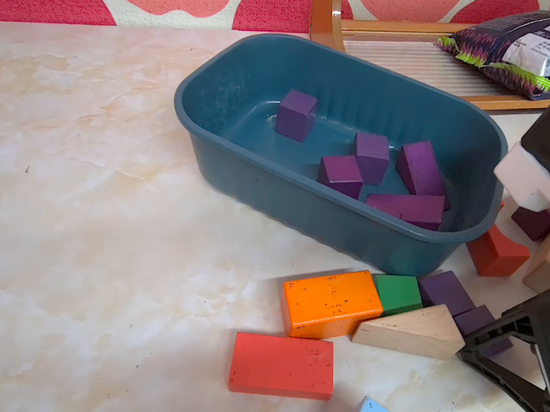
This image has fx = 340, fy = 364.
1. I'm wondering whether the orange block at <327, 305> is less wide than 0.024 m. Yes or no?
No.
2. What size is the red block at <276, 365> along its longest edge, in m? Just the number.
0.058
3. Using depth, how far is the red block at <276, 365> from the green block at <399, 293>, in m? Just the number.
0.095
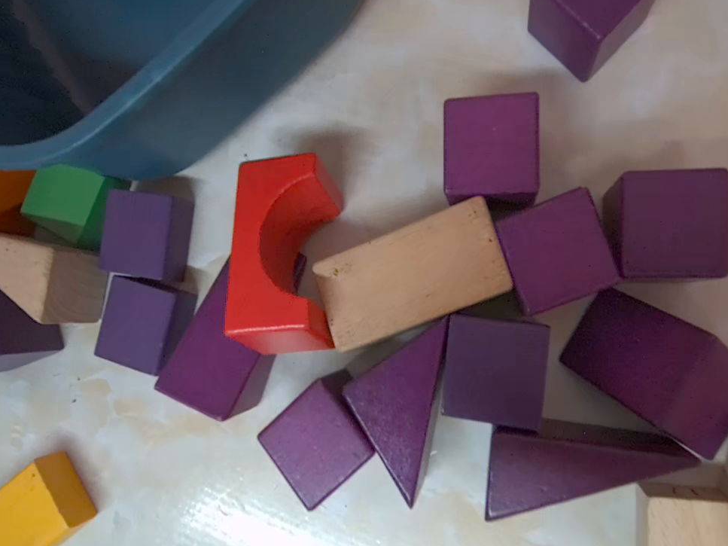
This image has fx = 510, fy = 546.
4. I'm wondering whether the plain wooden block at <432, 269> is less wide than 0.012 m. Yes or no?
No.
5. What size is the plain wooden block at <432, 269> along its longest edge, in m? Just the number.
0.058
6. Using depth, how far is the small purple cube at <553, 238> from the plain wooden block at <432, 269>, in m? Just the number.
0.038
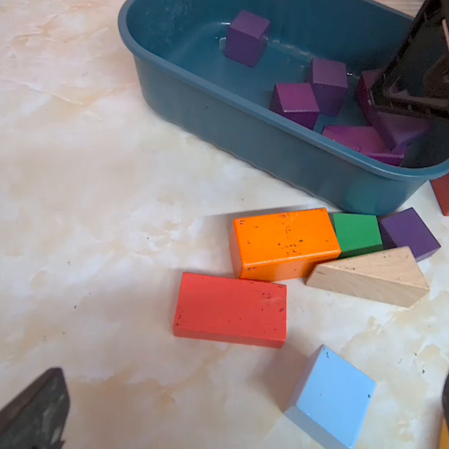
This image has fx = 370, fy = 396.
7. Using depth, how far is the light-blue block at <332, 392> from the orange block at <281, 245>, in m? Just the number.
0.071
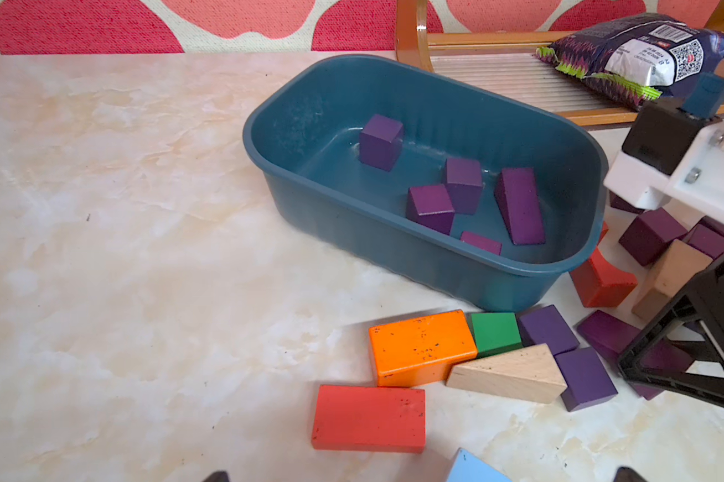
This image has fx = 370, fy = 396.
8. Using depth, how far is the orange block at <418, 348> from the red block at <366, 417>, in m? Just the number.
0.044
